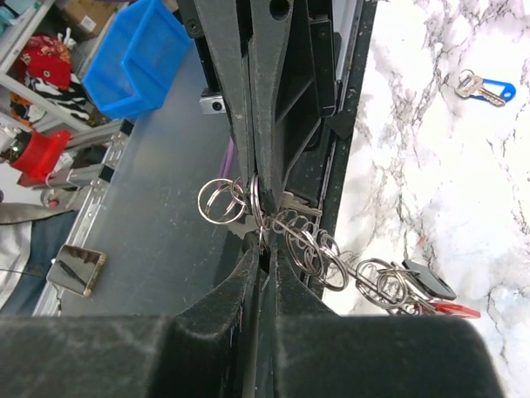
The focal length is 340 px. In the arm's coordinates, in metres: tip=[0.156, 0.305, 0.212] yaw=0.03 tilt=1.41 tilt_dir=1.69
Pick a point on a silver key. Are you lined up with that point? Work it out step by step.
Silver key: pixel (472, 85)
Spot straight below the gripper: (267, 256)
Gap right in the picture ≈ 0.124 m
Gap up in the picture ≈ 0.227 m
Picture right, in the arm's axes = (cos(yaw), sin(yaw)) = (cos(0.03), sin(0.03)) = (1.000, 0.030)
Picture up, in the arm's axes = (-sin(yaw), cos(yaw)) = (-0.030, 1.000)
Move = gap right × picture right + gap up × picture up = 0.124 × (1.000, 0.030) + 0.227 × (-0.030, 1.000) = (0.117, 0.231) m
Target = tip + move = (0.156, 0.305) + (0.117, 0.231) = (0.273, 0.536) m
Distance to move = √(0.117² + 0.231²) = 0.259 m
Lined up (within 0.02 m)? 0.259 ≥ 0.02, so no
